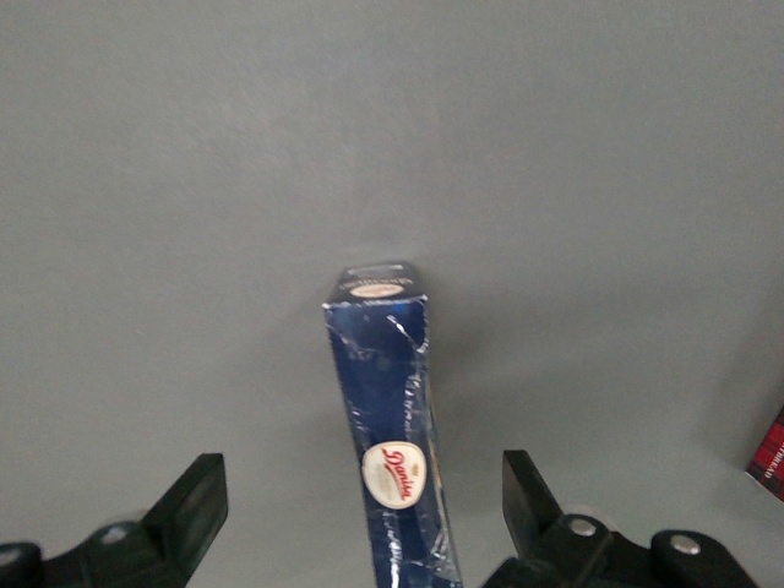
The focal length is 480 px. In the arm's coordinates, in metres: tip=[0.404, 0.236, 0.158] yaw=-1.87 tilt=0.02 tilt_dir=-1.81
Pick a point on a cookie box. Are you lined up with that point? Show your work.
Cookie box: pixel (390, 452)
Spot straight below the gripper: (363, 417)
Offset right in the image ≈ 0.010 m
Offset up in the image ≈ -0.016 m
Image right, in the arm's axes = (cos(yaw), sin(yaw)) = (cos(-1.87), sin(-1.87)) = (-0.295, -0.956)
Image up, in the arm's axes = (-sin(yaw), cos(yaw)) = (0.956, -0.295)
Move = offset right × image right + offset up × image up = 0.010 × (-0.295, -0.956) + (-0.016) × (0.956, -0.295) = (-0.018, -0.005) m
Target = tip + move = (0.404, 0.236) + (-0.018, -0.005) = (0.386, 0.231) m
Length of the move = √((-0.018)² + (-0.005)²) = 0.019 m
Lined up (within 0.02 m)? 0.019 < 0.02, so yes
